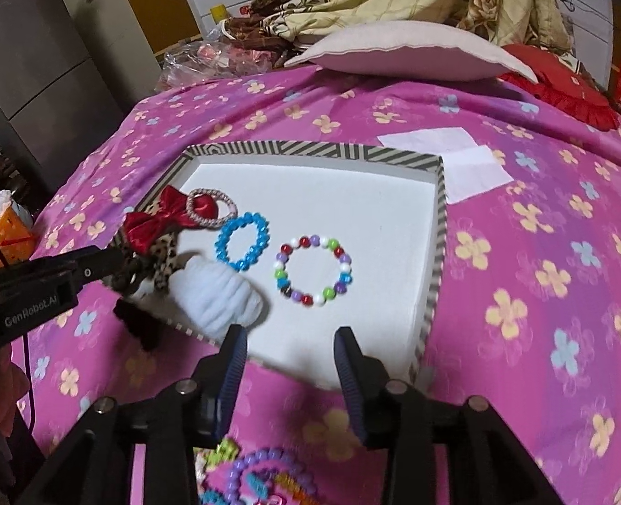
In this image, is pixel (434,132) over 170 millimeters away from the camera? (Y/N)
Y
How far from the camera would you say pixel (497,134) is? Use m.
0.317 meters
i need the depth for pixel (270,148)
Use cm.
31.5 centimeters
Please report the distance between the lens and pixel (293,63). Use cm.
38.2 centimeters
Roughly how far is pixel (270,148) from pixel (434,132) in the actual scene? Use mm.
222 millimeters
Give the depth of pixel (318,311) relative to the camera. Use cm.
21.4 centimeters
